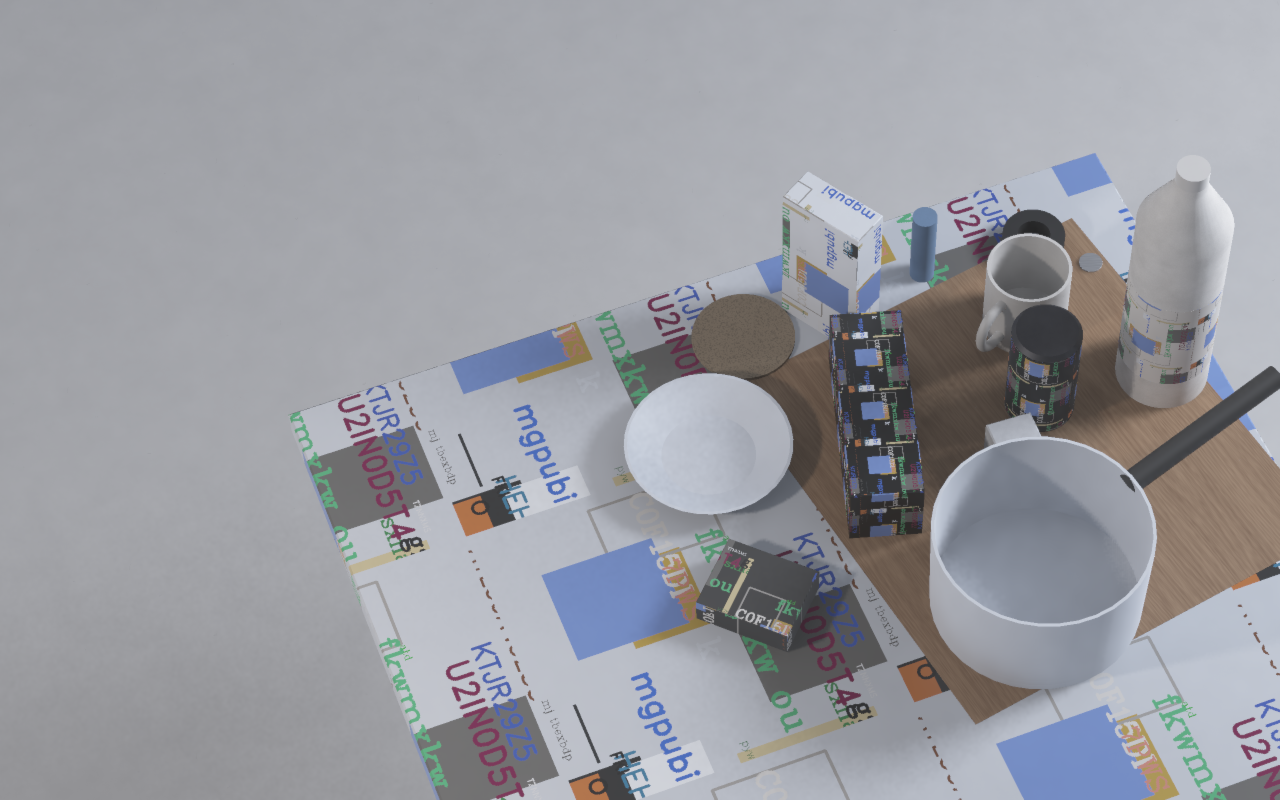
Kindly provide the distance between the box seen at [828, 253] and the mug seen at [1021, 284]. Tell me briefly.

Somewhere around 0.23m.

Point [656, 458] — depth? Tell me briefly.

3.33m or so.

How far are the can seen at [1043, 365] and the cylinder seen at [923, 244] from each other? Tell me briefly.

0.21m or so.

Is the gap between the camera and point [1, 1] smaller than 3m?

Nope

Point [656, 458] from point [674, 275], distance? Tell me briefly.

Around 1.04m.

Estimate the distance from the camera to the can seen at [1043, 365]. Tell me briefly.

3.25m.

From the camera's point of view, is the cylinder seen at [923, 244] more than 8m away?

Nope

